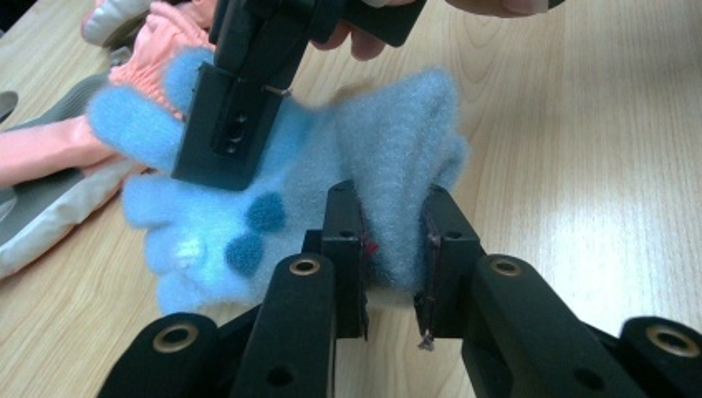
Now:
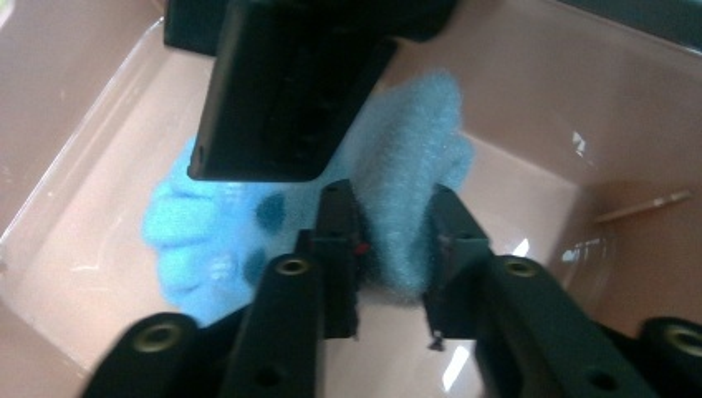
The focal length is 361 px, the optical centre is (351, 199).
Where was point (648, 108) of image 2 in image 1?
out of view
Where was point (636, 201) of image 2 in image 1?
out of view
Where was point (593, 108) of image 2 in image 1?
out of view
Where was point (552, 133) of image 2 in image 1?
out of view
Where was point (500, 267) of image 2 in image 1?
on the gripper
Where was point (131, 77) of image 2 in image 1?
out of view
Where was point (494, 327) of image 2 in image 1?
on the gripper
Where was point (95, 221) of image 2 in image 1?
out of view
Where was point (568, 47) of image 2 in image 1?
out of view
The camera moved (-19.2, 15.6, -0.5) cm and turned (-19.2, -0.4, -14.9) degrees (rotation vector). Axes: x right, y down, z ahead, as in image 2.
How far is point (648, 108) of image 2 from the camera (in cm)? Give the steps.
In image 1: out of view, so can't triangulate
Estimated depth ~ 9.8 cm
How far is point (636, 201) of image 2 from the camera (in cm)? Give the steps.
In image 1: out of view, so can't triangulate
Estimated depth ~ 12.6 cm
